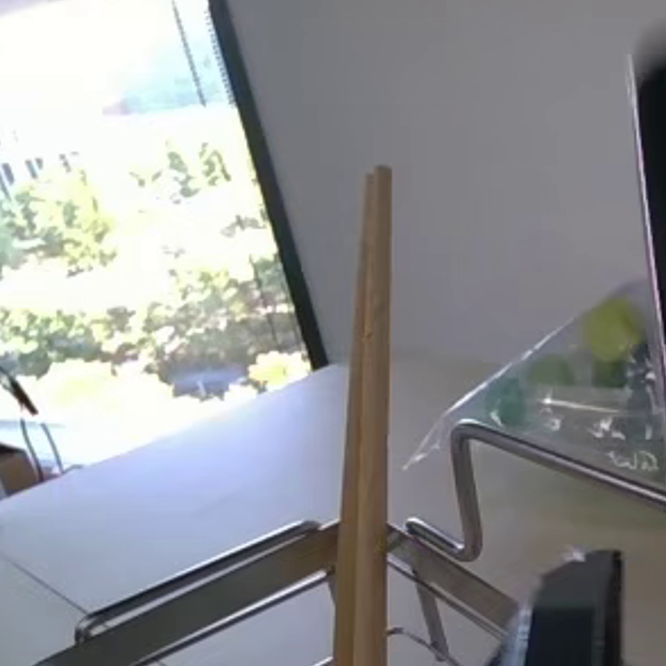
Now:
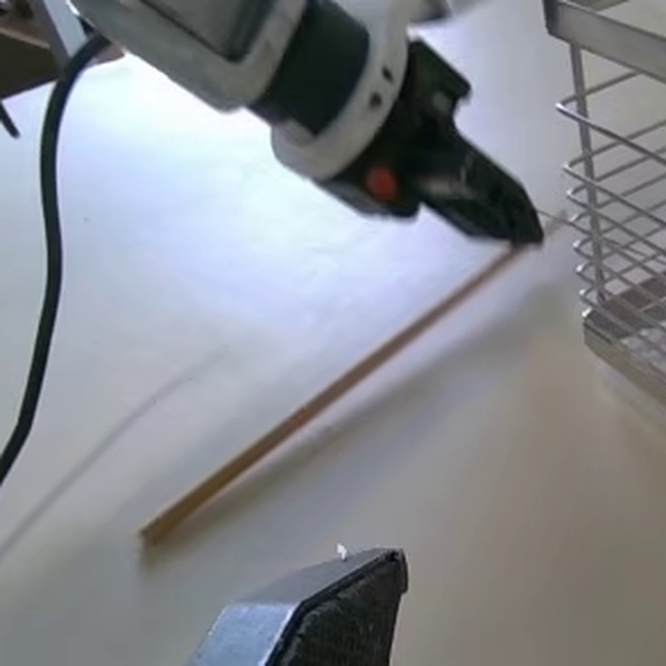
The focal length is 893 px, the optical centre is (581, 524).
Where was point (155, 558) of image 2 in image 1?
out of view
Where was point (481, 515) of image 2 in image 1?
out of view
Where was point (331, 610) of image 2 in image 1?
on the gripper
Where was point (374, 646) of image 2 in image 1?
on the gripper
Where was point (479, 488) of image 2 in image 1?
out of view
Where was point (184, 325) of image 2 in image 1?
out of view
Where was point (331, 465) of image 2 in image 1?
out of view
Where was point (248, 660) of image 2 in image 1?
on the gripper
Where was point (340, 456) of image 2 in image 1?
out of view
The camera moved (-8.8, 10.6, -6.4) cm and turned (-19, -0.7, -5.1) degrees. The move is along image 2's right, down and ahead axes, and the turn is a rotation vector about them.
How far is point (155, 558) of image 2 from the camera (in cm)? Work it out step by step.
In image 1: out of view, so can't triangulate
Estimated depth ≈ 31.2 cm
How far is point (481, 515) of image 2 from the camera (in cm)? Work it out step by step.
In image 1: out of view, so can't triangulate
Estimated depth ≈ 31.4 cm
